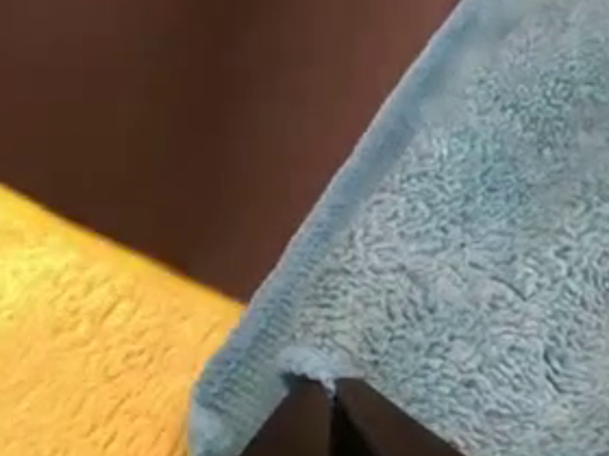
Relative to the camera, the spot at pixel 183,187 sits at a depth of 16.1 cm.
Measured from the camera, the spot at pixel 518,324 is 15.0 cm away.
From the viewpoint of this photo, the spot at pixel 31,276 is 14.1 cm away.
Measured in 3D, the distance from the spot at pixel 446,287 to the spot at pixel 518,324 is 1.7 cm.
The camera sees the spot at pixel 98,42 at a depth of 17.9 cm.
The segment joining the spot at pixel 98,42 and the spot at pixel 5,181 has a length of 4.6 cm.
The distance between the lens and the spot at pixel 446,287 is 15.0 cm.
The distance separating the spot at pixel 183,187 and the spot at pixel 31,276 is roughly 3.9 cm.
